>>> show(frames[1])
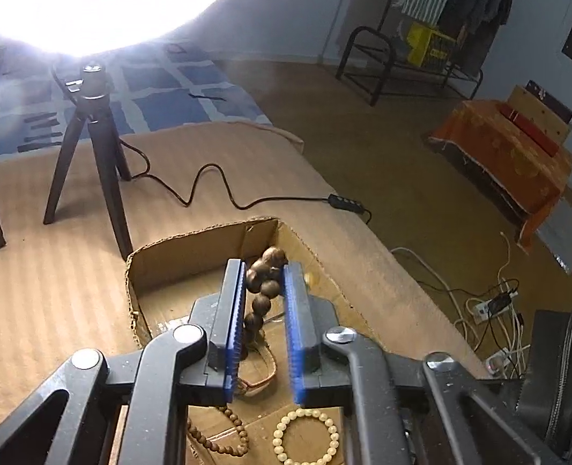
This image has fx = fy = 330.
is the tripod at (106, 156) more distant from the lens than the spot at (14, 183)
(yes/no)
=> no
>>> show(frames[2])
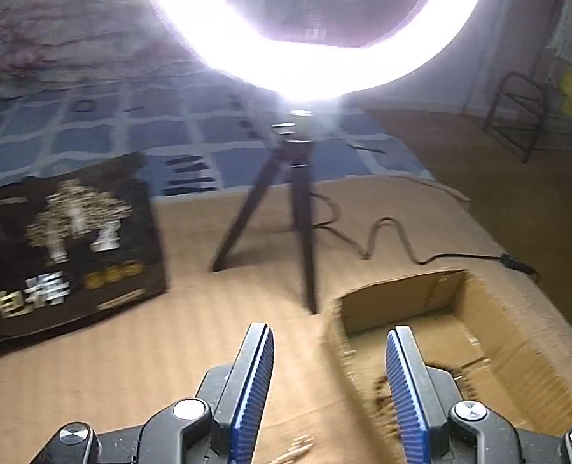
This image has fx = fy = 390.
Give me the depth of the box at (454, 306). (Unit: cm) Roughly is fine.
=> 41 cm
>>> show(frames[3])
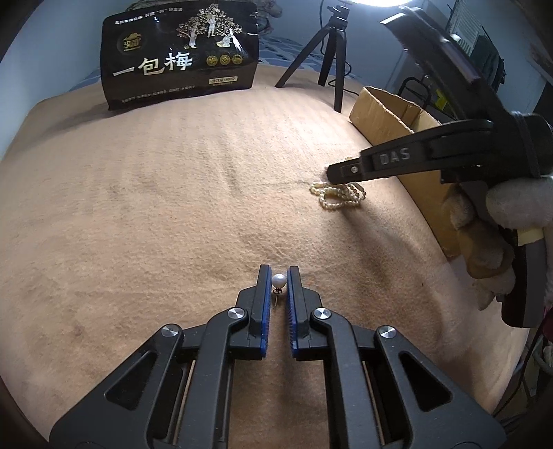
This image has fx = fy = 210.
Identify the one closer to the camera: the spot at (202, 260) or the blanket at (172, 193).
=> the spot at (202, 260)
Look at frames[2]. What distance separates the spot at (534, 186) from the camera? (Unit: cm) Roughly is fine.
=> 146 cm
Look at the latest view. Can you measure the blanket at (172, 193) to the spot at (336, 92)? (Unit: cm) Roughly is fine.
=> 31 cm
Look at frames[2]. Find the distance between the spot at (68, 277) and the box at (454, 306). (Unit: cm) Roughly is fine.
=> 40 cm
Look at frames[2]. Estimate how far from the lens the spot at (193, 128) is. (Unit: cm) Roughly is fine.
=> 74 cm
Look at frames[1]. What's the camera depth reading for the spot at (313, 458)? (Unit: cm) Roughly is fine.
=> 24 cm
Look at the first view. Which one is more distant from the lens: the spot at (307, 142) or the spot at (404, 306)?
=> the spot at (307, 142)
